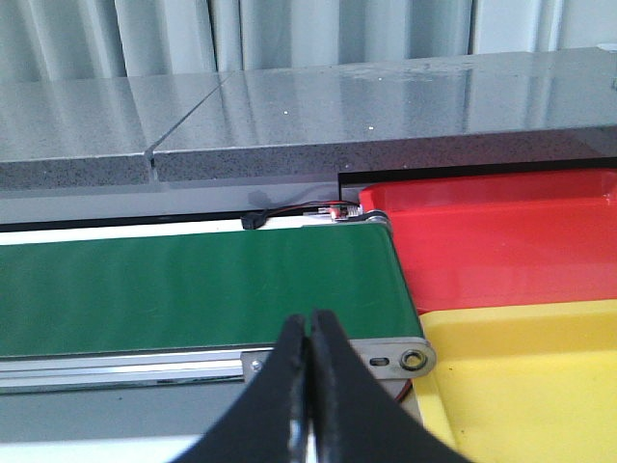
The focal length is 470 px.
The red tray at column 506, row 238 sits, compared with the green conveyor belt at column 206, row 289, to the right in the photo.
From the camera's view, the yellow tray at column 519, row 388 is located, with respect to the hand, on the right.
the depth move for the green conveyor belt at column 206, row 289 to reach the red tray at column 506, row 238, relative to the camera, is farther
